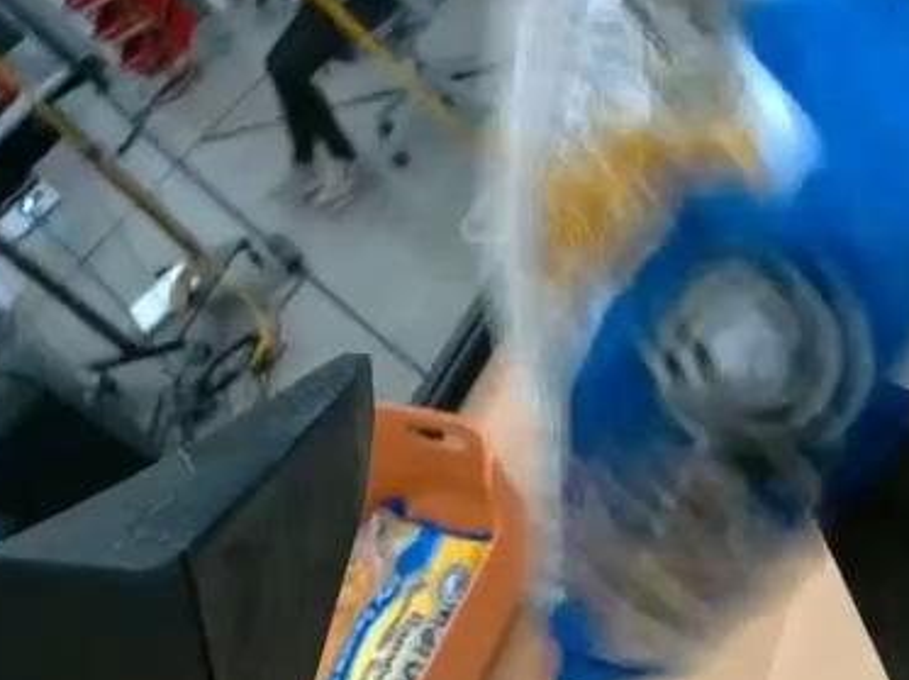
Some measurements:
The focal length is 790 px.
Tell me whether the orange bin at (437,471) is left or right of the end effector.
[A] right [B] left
[B]
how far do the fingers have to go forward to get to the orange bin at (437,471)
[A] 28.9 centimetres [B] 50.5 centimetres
[A]
